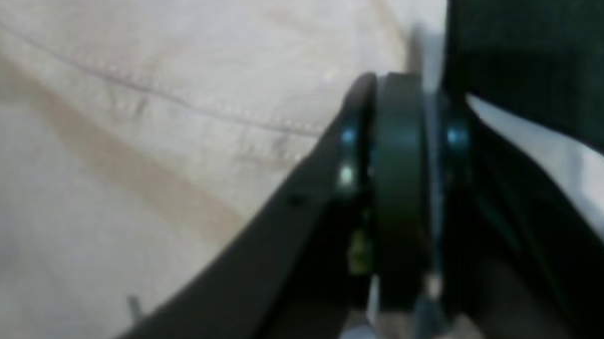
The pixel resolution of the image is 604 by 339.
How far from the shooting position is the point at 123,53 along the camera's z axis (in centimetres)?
13.1

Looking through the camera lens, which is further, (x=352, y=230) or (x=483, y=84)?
(x=483, y=84)

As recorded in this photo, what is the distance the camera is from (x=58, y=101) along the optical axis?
0.146 meters

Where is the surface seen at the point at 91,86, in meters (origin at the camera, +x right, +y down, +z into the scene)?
(-0.045, -0.019, 0.134)

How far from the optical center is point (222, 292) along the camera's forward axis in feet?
0.222

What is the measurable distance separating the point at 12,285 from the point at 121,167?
5.3 cm

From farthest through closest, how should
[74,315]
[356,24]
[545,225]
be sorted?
[74,315]
[356,24]
[545,225]

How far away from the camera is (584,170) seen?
0.116m

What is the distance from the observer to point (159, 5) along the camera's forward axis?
0.128 metres

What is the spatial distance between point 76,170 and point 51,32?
3.5 centimetres

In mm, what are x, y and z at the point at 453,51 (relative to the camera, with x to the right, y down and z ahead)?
(34, -27, 121)

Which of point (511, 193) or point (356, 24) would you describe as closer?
point (511, 193)

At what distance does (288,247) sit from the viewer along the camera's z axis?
0.240ft

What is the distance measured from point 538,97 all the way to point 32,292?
0.145 m

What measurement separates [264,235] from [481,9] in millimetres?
75

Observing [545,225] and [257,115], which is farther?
[257,115]

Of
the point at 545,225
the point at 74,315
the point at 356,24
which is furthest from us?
the point at 74,315

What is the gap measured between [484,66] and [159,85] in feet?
0.238

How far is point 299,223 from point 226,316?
0.059 ft

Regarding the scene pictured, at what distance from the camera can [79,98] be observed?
139 mm

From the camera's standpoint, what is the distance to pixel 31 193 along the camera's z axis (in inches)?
6.26

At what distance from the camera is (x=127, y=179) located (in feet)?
0.483

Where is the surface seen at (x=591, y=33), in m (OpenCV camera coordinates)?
(0.064, -0.030, 0.112)
